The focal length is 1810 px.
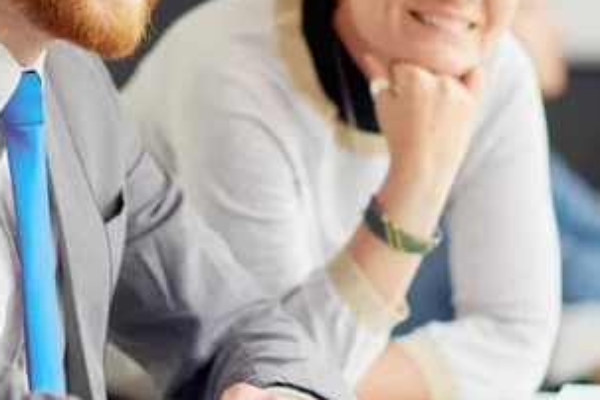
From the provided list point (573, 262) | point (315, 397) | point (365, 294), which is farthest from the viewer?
point (573, 262)

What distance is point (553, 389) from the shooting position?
3.43 metres

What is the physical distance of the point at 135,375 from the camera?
215 centimetres

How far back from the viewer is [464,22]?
88.0 inches

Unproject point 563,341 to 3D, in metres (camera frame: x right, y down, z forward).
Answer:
(0.47, 0.25, 3.25)

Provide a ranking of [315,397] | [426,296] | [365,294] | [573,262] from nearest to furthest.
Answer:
[315,397] < [365,294] < [426,296] < [573,262]

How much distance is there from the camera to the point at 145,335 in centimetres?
195

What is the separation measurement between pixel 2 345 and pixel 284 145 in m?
0.70

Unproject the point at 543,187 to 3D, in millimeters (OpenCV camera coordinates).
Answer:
(320, -17, 2380)

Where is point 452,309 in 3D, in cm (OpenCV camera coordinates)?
(22, 16, 266)

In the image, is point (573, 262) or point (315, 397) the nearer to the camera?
point (315, 397)

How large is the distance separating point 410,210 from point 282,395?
43cm

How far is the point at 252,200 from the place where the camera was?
7.28ft

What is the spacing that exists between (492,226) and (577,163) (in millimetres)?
6006

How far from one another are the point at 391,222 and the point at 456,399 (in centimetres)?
22

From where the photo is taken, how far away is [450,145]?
7.08 feet

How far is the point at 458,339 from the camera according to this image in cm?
218

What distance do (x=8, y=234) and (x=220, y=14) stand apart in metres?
0.78

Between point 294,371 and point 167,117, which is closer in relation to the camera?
point 294,371

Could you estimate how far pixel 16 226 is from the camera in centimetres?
164

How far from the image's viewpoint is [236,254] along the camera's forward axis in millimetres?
2204

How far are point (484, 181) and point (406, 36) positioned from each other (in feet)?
0.73

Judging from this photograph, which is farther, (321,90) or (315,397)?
(321,90)
